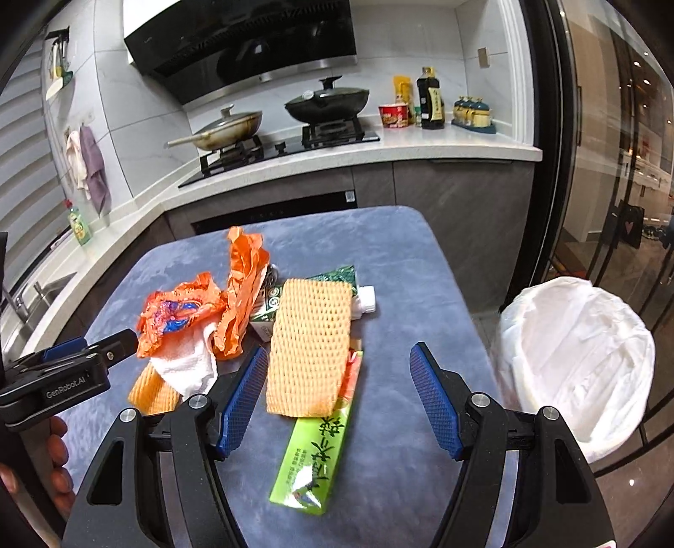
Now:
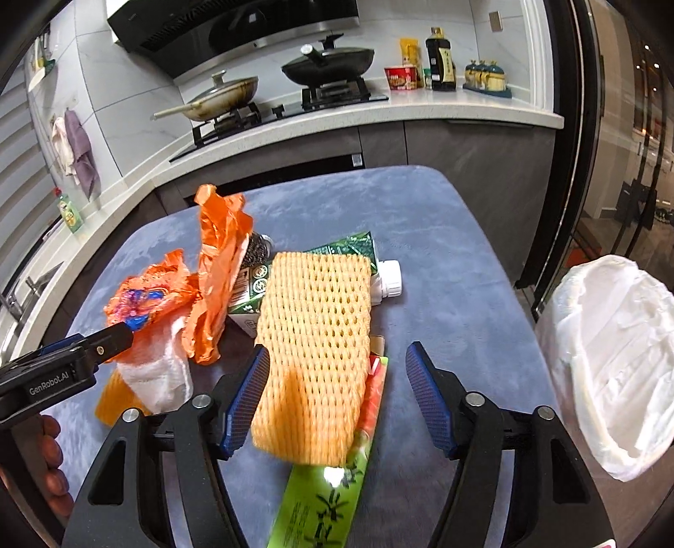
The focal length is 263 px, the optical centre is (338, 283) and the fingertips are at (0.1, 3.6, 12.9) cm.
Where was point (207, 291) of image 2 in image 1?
[237, 303]
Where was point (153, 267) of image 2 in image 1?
[183, 285]
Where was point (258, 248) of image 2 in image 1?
[269, 274]
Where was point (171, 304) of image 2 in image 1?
[206, 312]
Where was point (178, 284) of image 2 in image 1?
[212, 298]
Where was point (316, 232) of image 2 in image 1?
[313, 262]
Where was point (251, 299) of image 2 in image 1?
[267, 311]
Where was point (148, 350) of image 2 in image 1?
[179, 348]
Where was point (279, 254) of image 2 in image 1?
[289, 280]
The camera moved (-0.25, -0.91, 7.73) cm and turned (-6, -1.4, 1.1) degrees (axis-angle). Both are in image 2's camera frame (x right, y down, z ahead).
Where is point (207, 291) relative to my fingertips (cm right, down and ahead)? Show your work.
Same point in image 1: (237, 303)
Lens distortion: too large to triangulate
Depth by eye: about 16.2 cm
Right of the camera: about -8.9 cm
Down from the camera: about 0.5 cm
Offset = (right, down, depth) - fingertips = (-8.9, 0.5, 16.2) - (0.1, 3.6, 12.9) = (-9.0, -3.1, 3.3) cm
Would closing now pinch that exact spot? no
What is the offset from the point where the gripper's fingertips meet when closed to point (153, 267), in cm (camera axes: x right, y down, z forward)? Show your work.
Same point in image 1: (183, 285)
Lens distortion: too large to triangulate
Depth by eye: about 21.0 cm
Right of the camera: about -18.2 cm
Down from the camera: about -1.5 cm
Offset = (right, down, depth) - fingertips = (-18.2, -1.5, 21.0) - (0.1, 3.6, 12.9) = (-18.3, -5.1, 8.1) cm
Would closing now pinch that exact spot? no
